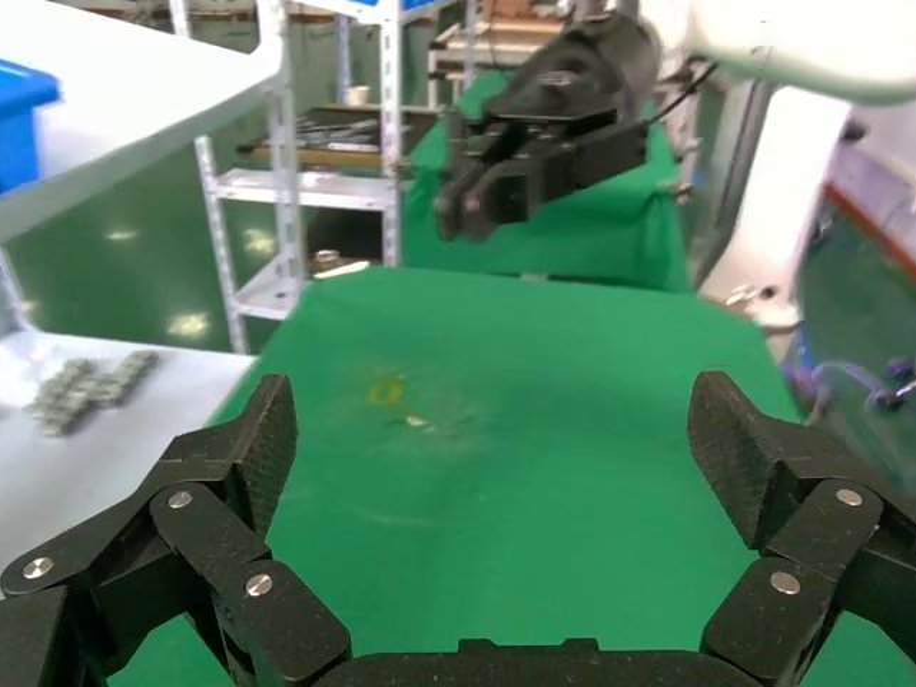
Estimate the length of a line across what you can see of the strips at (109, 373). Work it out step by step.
True span ≈ 15.2 cm
Opposite edges: (35, 415), (151, 351)
Apparent span = √((151 - 35)² + (415 - 351)²) = 132 px
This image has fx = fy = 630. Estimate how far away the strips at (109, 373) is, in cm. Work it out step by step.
Distance = focal length · true span / apparent span = 630 · 15.2 / 132 = 72.5 cm
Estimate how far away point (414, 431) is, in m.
0.622
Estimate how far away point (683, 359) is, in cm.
74.3
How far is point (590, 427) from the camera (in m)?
0.637
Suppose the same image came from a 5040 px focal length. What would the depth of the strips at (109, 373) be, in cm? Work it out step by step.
Distance = focal length · true span / apparent span = 5040 · 15.2 / 132 = 580.4 cm
